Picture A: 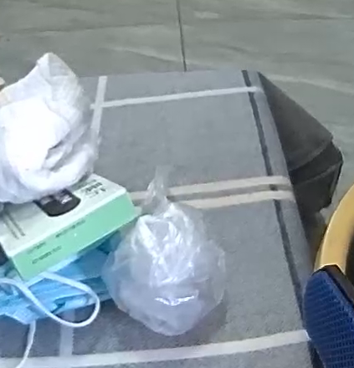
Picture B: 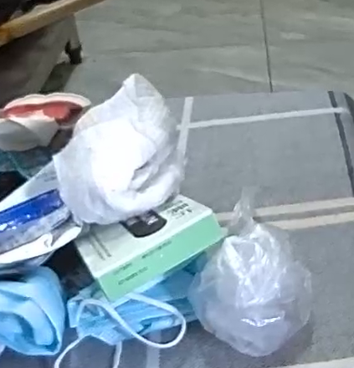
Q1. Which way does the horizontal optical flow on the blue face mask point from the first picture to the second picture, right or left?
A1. right

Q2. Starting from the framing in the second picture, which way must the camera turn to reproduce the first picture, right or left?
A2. right

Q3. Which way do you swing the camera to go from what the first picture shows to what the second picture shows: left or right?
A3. left

